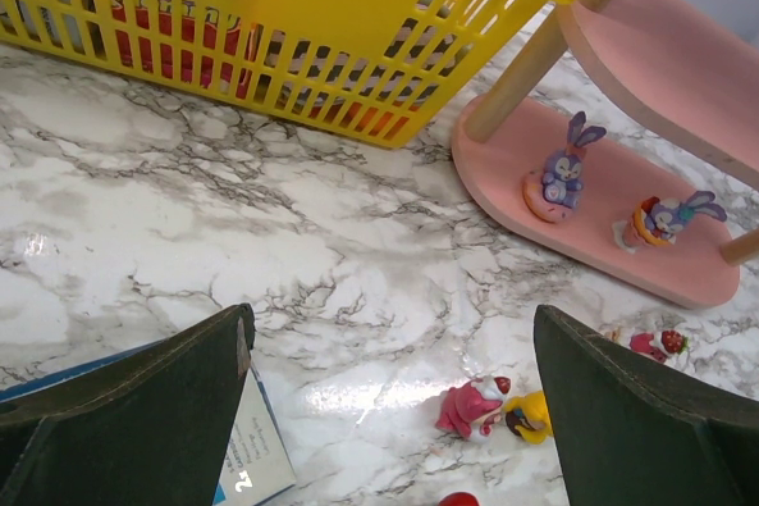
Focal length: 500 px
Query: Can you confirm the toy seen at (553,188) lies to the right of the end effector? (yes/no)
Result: yes
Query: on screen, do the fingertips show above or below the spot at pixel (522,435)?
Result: above
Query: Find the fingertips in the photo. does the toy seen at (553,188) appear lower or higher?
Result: higher
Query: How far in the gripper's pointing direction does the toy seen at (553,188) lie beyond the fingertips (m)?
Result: 0.274 m
